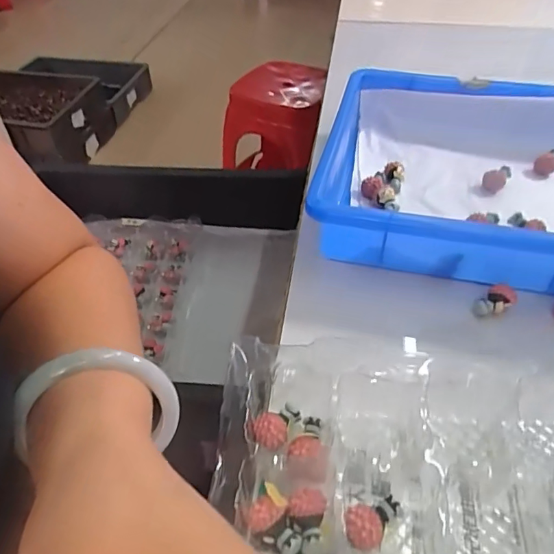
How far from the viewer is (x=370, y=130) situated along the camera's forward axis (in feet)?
1.707

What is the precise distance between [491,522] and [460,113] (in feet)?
1.255

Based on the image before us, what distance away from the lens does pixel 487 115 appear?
48.4 cm

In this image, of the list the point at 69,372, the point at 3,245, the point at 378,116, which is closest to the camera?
the point at 69,372

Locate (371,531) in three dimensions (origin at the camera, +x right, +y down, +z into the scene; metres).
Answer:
(0.045, 0.121, 0.232)

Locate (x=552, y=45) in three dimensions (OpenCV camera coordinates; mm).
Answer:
(414, -347, 728)

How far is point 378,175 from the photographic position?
1.476ft

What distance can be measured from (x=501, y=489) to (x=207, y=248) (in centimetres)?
65.4

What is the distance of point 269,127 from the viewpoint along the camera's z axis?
1.296 metres

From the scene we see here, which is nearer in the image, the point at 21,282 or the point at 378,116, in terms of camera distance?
the point at 21,282

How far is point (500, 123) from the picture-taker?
48.5 cm

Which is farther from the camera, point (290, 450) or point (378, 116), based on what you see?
point (378, 116)

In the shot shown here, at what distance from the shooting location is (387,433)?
28.7 centimetres

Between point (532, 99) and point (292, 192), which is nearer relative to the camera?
point (532, 99)

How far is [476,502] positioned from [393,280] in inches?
6.76

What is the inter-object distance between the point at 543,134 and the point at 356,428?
1.228ft

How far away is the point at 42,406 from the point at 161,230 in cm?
65.2

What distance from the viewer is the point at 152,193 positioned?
0.813 m

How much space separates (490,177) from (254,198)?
16.11 inches

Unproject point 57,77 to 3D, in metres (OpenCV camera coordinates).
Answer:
(-0.909, -0.824, 2.010)

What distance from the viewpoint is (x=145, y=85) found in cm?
230.9

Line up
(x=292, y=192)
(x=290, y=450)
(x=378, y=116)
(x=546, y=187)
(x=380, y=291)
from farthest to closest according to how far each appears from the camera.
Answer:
1. (x=292, y=192)
2. (x=378, y=116)
3. (x=546, y=187)
4. (x=380, y=291)
5. (x=290, y=450)

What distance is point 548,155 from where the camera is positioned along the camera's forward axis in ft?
1.520
